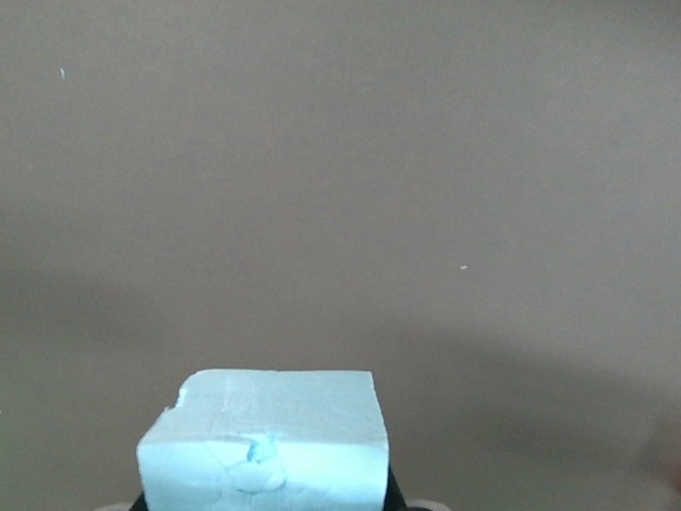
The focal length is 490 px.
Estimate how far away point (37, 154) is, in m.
0.46
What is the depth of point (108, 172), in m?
0.46
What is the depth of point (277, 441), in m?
0.12
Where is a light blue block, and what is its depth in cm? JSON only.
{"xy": [264, 464], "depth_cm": 11.6}
